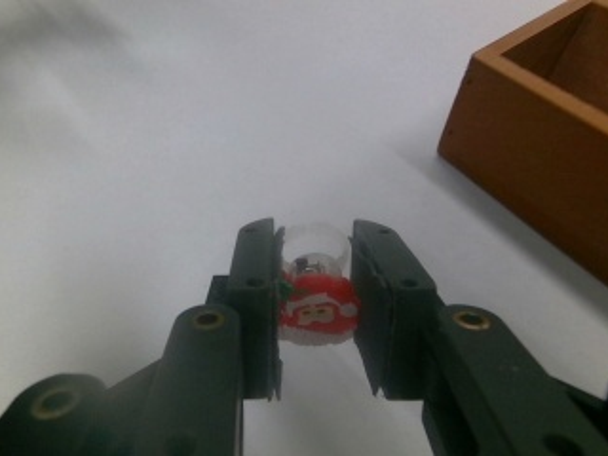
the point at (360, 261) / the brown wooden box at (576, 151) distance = 3.7 inches
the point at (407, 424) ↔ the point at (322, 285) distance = 3.1 inches
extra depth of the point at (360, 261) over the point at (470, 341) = 1.0 inches
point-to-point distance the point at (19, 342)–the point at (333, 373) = 4.6 inches
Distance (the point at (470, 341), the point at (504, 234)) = 4.7 inches
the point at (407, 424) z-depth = 5.2 inches
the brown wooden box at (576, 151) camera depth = 5.4 inches
